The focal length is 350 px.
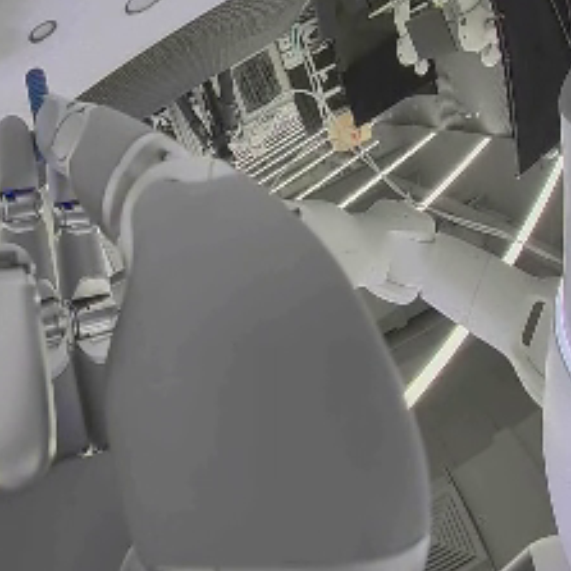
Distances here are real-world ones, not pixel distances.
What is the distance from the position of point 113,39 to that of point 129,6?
34mm

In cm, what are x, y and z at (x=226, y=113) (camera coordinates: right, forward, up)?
(-11.1, 67.4, 28.4)

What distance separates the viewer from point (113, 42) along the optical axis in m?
0.152

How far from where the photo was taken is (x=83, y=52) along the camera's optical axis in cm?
13.8

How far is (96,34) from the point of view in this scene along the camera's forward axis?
12.7 cm

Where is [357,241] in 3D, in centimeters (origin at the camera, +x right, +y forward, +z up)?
(9.3, 44.9, 4.2)

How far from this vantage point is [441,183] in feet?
10.514

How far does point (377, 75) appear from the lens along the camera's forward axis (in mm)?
2653

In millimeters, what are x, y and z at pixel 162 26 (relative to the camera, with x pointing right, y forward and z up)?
(-68, 180, 130)

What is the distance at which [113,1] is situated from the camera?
110 mm

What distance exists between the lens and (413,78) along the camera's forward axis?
8.600ft

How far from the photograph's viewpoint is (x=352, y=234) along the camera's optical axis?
0.442 metres

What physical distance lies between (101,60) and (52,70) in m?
0.041

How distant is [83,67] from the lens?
158mm
